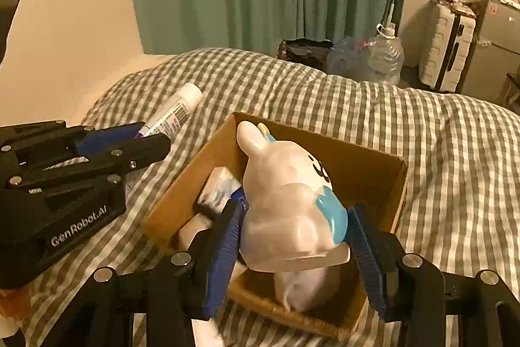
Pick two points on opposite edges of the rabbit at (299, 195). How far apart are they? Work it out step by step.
Physical size ~ 3.5 cm
Edge pixels: (246, 197), (333, 194)
Apparent size = sqrt((333 - 246)**2 + (197 - 194)**2) = 87 px
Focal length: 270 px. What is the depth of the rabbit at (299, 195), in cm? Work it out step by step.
Depth = focal length * physical size / apparent size = 270 * 3.5 / 87 = 10.9 cm
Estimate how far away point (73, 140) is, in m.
0.135
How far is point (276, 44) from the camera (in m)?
1.990
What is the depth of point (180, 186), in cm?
27.5
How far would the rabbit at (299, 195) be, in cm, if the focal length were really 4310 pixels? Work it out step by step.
Depth = focal length * physical size / apparent size = 4310 * 3.5 / 87 = 173.4 cm
